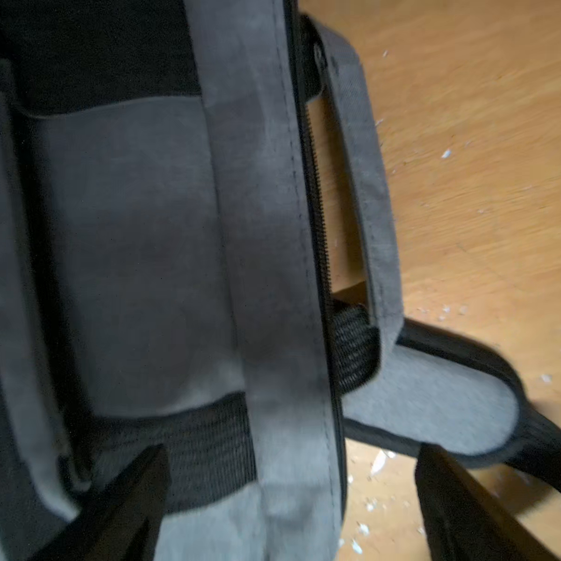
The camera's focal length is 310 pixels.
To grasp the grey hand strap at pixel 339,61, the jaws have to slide right.
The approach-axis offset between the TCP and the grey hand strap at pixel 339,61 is 3.8 in.
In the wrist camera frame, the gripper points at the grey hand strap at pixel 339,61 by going up.
